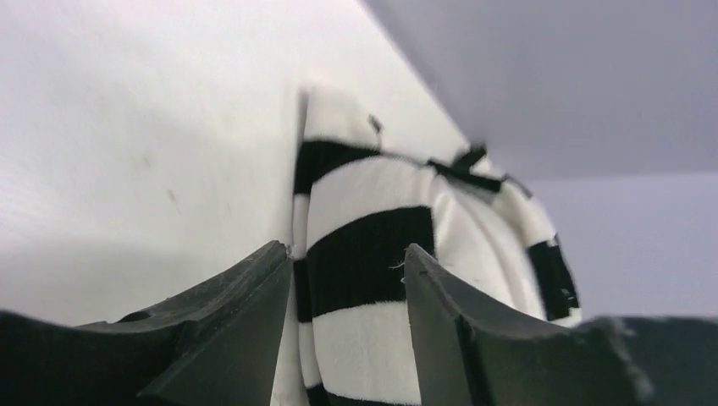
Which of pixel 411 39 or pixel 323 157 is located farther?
pixel 411 39

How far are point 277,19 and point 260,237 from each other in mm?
195

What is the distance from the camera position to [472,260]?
11.89 inches

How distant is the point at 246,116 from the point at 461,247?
0.207 meters

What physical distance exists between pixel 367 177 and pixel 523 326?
252 mm

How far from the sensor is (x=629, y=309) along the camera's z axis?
765mm

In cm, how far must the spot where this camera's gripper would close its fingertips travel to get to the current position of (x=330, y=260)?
15.1

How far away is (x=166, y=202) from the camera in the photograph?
24.1cm

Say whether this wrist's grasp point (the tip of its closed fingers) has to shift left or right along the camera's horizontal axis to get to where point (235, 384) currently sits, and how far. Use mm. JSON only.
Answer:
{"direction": "left", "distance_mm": 25}

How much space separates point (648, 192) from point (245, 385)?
0.988 m

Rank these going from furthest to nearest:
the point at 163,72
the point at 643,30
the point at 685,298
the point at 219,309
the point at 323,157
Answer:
the point at 685,298, the point at 643,30, the point at 323,157, the point at 163,72, the point at 219,309

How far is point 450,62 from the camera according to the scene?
548 millimetres

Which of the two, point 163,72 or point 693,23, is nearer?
point 163,72

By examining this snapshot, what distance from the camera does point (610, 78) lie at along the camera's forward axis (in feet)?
1.723

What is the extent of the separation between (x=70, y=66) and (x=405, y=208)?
0.756ft

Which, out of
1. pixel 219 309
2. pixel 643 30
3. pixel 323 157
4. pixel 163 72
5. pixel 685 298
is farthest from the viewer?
pixel 685 298

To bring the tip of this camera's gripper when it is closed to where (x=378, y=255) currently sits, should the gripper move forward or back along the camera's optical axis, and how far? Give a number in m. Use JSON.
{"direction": "forward", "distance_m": 0.134}

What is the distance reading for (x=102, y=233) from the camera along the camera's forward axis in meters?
0.210

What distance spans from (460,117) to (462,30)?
0.753ft

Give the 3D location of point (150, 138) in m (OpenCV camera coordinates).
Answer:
(-0.133, -0.045, 0.234)

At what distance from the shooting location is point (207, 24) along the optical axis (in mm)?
269

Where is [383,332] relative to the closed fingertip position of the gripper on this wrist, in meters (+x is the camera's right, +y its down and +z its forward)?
(0.025, 0.075, 0.120)

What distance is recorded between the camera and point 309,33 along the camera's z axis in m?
0.362

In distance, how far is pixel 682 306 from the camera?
72.4 cm

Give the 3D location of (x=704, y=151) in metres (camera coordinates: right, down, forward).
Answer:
(0.658, -0.106, 0.685)

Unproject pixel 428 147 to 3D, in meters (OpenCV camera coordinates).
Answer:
(0.116, -0.097, 0.593)
